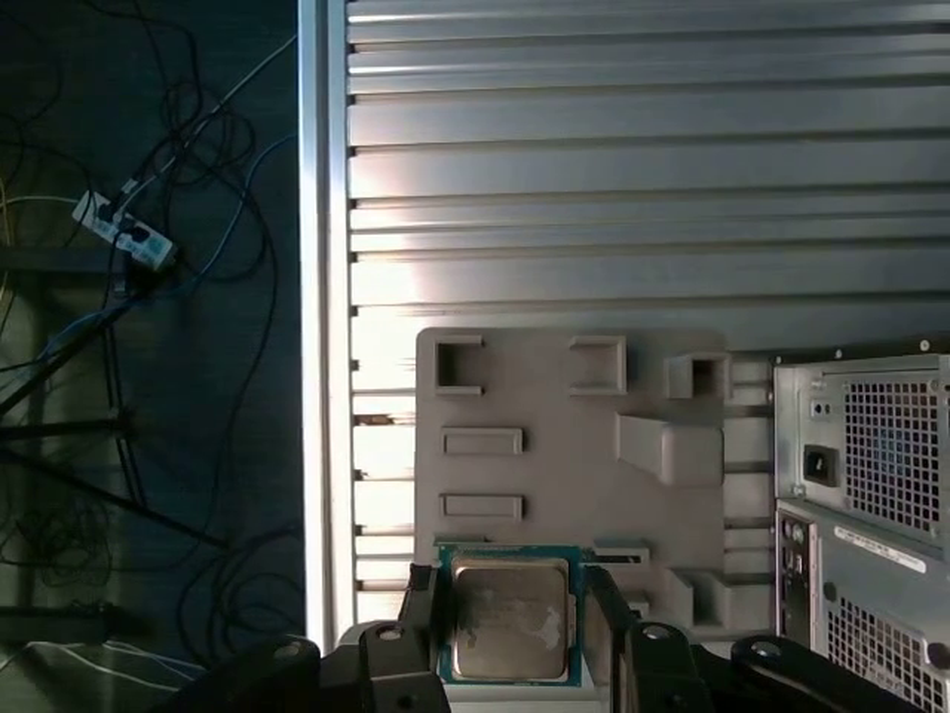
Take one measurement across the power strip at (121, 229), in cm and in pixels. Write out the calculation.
Actual span ≈ 24.7 cm
Opposite edges: (78, 201), (170, 262)
Span in the image = √((170 - 78)² + (262 - 201)²) = 110 px
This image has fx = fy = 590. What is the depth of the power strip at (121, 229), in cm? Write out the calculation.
Distance from the camera = focal length · actual span / span in the image = 590 · 24.7 / 110 = 132.5 cm
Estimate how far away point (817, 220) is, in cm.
42.3
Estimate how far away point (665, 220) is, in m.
0.427
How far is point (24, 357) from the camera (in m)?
1.275
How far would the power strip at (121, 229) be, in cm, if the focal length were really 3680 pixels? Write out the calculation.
Distance from the camera = focal length · actual span / span in the image = 3680 · 24.7 / 110 = 826.3 cm
